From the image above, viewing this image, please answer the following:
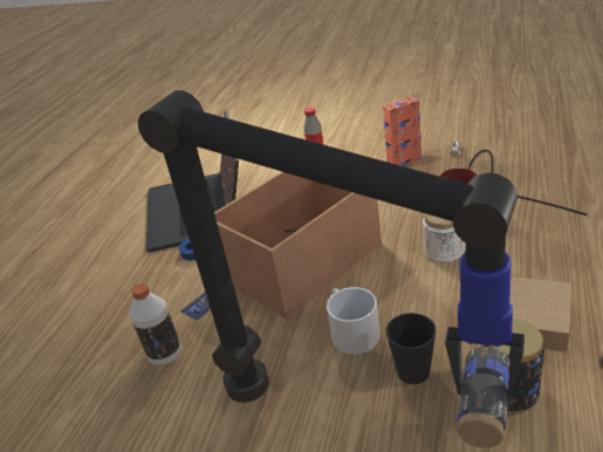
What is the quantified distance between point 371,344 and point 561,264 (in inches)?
17.30

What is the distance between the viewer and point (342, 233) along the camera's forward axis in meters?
1.257

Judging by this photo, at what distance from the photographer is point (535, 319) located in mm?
1049

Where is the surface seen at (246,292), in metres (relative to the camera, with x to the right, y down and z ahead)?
(-0.114, 0.138, 1.286)

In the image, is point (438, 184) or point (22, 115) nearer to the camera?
point (438, 184)

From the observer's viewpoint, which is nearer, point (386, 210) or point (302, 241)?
point (302, 241)

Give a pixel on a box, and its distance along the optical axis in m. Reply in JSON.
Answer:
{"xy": [403, 131], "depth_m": 1.588}

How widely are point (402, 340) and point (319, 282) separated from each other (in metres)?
0.257

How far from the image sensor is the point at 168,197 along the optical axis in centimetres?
166.6

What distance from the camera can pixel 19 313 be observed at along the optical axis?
1.365 meters

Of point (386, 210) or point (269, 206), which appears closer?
point (269, 206)

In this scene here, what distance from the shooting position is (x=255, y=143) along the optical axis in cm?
73.5

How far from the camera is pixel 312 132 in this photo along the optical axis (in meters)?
1.662

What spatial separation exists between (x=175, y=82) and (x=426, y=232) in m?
1.504

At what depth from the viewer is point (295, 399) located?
1.046 meters

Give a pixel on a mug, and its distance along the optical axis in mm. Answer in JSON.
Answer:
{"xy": [354, 330], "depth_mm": 1077}

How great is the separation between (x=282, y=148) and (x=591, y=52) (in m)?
1.787

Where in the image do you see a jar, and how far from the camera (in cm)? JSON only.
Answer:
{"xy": [440, 240], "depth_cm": 124.8}

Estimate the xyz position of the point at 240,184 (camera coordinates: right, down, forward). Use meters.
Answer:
(-0.166, -0.114, 1.690)

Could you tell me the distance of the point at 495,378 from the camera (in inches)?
32.61

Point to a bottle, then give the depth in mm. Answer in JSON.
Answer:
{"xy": [153, 326], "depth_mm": 1113}
